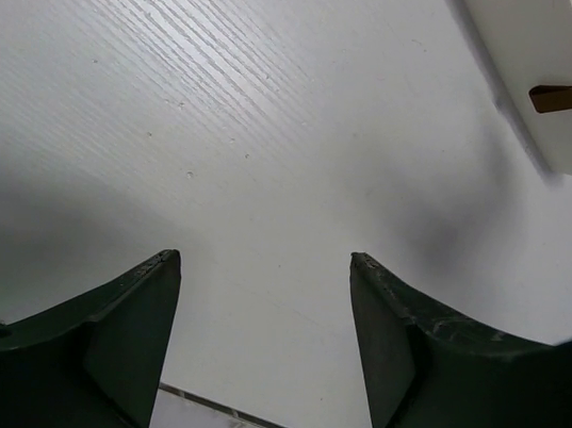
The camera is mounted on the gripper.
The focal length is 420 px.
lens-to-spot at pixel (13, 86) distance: 20.6 centimetres
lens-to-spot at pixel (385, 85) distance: 30.7 centimetres
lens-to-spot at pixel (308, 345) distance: 34.9 centimetres
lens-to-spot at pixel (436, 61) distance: 32.2 centimetres
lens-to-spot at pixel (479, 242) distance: 41.2 centimetres
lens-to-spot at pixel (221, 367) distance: 31.6 centimetres
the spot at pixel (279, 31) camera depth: 25.9 centimetres
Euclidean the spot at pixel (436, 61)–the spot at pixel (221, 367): 28.7 centimetres
